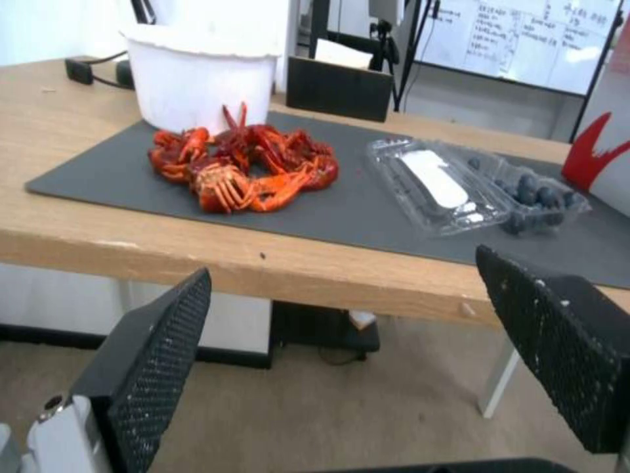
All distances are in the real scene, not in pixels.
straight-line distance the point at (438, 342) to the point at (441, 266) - 50.0 inches
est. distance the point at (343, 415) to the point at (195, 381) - 20.3 inches
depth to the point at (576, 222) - 16.3 inches
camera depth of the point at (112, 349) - 3.1 inches
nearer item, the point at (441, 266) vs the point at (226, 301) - the point at (441, 266)
